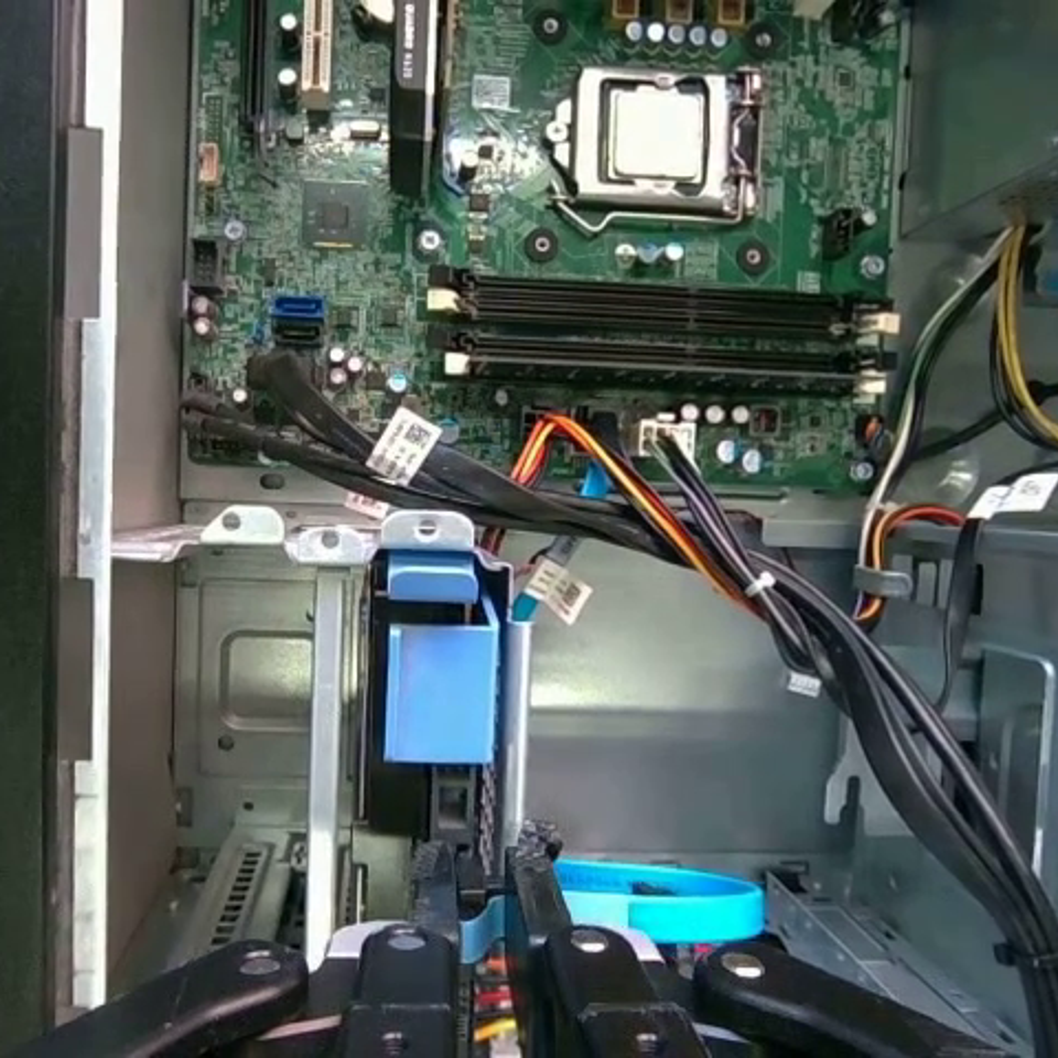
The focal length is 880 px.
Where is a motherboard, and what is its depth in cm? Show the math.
Position in the image: (505, 210)
Endpoints: (189, 234), (890, 247)
Span in the image = sqrt((890 - 189)^2 + (247 - 234)^2) = 701 px
Actual span ≈ 24.7 cm
Depth = focal length * actual span / span in the image = 880 * 24.7 / 701 = 31.0 cm
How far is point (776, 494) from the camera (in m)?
0.318
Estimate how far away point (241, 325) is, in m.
0.296
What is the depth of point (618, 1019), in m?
0.087
